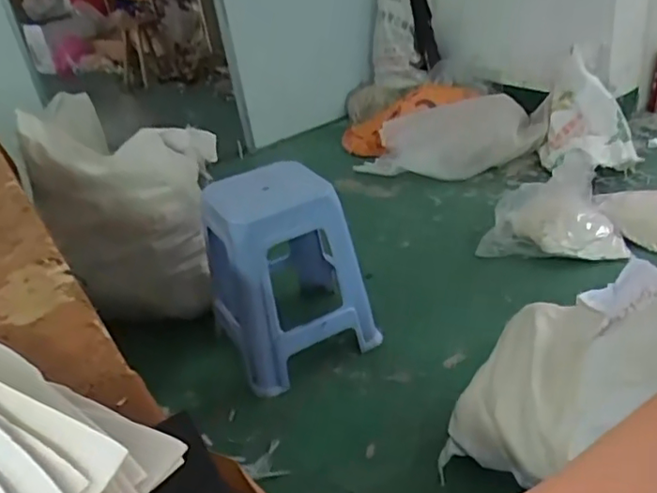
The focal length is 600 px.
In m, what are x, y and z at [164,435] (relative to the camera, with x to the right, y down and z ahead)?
(-0.127, 0.147, 0.471)

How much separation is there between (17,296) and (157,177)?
88.2 cm

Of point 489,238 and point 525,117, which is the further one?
point 525,117

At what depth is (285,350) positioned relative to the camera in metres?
1.497

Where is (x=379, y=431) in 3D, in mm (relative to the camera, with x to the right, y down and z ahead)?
(116, 418, 1347)

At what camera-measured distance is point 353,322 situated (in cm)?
153.3

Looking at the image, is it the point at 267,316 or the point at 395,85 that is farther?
the point at 395,85

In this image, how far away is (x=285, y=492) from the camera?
49.88 inches

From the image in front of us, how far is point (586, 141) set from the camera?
209.3cm

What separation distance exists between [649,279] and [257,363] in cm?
91.4

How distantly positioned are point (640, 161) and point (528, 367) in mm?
1341

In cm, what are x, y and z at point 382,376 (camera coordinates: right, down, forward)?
(13.6, 32.5, 149.6)

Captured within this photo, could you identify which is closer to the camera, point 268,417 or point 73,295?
point 73,295

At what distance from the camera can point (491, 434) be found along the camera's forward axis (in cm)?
114.7

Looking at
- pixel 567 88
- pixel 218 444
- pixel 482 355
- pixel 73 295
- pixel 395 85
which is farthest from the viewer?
pixel 395 85

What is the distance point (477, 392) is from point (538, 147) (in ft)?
4.732

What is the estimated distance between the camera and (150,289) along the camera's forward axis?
169.2 cm

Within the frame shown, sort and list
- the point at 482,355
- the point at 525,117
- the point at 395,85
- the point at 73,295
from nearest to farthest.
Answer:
1. the point at 73,295
2. the point at 482,355
3. the point at 525,117
4. the point at 395,85

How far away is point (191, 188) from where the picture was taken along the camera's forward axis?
1.643 meters

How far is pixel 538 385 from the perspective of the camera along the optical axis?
43.21 inches

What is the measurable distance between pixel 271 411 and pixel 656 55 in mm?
1880

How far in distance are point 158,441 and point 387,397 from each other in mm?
1024

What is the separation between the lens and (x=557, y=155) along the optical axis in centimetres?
229.0
